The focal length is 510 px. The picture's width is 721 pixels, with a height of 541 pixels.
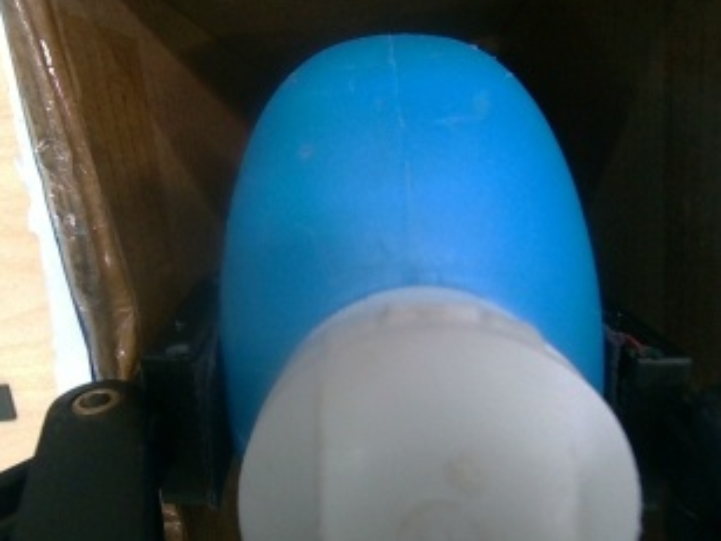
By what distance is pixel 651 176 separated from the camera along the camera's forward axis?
10.0 centimetres

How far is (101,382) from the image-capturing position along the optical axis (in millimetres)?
73

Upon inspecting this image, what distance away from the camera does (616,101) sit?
11.2cm

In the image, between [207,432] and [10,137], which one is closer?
[207,432]

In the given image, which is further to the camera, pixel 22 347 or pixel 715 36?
pixel 22 347

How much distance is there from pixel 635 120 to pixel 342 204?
69 millimetres

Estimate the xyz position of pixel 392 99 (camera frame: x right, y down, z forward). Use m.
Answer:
(0.005, -0.026, 0.078)

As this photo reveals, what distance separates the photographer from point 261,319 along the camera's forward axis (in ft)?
0.249

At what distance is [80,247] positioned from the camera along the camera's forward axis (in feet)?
0.212

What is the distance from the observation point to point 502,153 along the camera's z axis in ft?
0.252

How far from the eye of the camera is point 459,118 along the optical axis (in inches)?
3.03

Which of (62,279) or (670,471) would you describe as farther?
(62,279)

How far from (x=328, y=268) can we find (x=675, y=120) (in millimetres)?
67

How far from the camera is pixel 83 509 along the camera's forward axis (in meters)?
0.054

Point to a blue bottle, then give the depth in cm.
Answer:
[410, 209], 7.3 cm

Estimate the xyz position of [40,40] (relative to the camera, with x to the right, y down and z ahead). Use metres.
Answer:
(-0.043, -0.031, 0.066)

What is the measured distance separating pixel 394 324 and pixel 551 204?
3.4 centimetres
